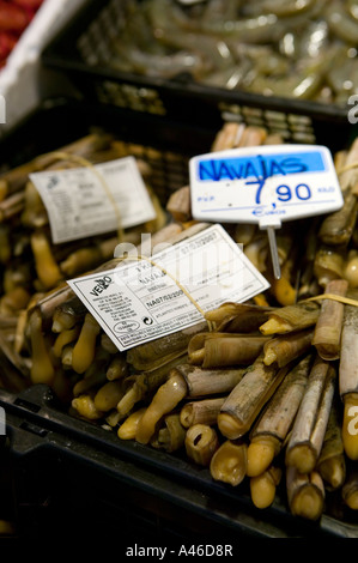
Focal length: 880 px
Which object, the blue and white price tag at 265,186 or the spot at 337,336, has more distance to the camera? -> The blue and white price tag at 265,186.
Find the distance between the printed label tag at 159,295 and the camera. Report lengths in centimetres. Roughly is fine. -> 51 centimetres.
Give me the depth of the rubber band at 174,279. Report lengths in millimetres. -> 522 millimetres.
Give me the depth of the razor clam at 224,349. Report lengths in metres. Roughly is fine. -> 0.48 metres.
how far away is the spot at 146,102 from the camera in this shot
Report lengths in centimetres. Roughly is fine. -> 74 centimetres.
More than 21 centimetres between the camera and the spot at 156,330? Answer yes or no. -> Yes.
